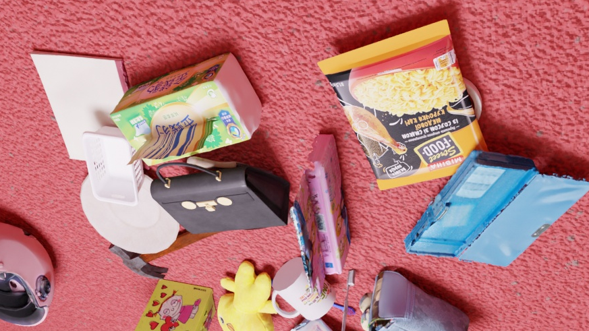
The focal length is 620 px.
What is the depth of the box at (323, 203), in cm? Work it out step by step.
Edges: (318, 134), (338, 274)
Physical size across the view ≈ 20.8 cm
Size in pixels = √((338 - 318)² + (274 - 134)²) = 141 px
Depth = focal length · physical size / size in pixels = 620 · 20.8 / 141 = 91.5 cm
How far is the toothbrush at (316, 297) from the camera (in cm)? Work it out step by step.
Edges: (298, 298), (356, 312)
Physical size across the view ≈ 11.2 cm
Size in pixels = √((356 - 298)² + (312 - 298)²) = 60 px
Depth = focal length · physical size / size in pixels = 620 · 11.2 / 60 = 115.7 cm
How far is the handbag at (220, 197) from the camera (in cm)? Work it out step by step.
Edges: (151, 196), (289, 199)
Physical size across the view ≈ 20.6 cm
Size in pixels = √((289 - 151)² + (199 - 196)²) = 138 px
Depth = focal length · physical size / size in pixels = 620 · 20.6 / 138 = 92.6 cm
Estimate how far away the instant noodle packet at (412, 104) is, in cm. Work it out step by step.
Edges: (380, 40), (441, 178)
Physical size across the view ≈ 19.3 cm
Size in pixels = √((441 - 380)² + (178 - 40)²) = 151 px
Depth = focal length · physical size / size in pixels = 620 · 19.3 / 151 = 79.2 cm
